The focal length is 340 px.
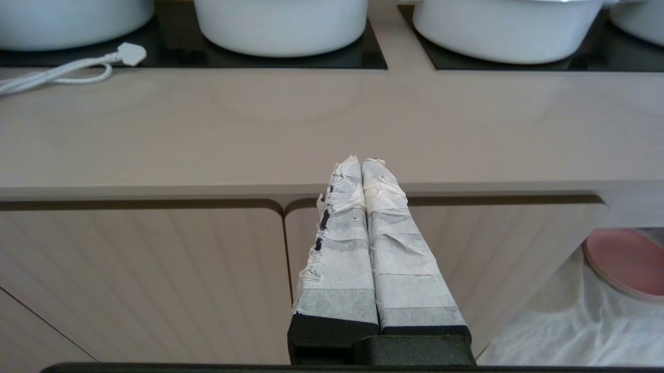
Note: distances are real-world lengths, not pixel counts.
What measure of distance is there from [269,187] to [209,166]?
2.80 inches

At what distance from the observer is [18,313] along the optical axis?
0.462m

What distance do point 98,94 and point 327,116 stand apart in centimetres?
30.7

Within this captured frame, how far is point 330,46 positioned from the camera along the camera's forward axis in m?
0.535

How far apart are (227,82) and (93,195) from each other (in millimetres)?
240

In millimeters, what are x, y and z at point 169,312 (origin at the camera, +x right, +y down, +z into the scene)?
(-240, 177, 490)

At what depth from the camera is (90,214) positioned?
0.332 meters

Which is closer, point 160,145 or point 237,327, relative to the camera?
point 160,145

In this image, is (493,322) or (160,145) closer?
(160,145)

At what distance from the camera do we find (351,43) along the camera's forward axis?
59.0 cm

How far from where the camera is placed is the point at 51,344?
537mm

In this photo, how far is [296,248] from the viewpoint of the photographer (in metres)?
0.400

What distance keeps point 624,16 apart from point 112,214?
97.4 cm

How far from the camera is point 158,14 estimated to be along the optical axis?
24.83 inches

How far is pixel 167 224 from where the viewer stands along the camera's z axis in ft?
1.147

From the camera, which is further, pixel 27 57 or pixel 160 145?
pixel 27 57

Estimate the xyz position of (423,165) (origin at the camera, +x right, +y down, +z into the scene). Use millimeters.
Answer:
(100, -29, 376)
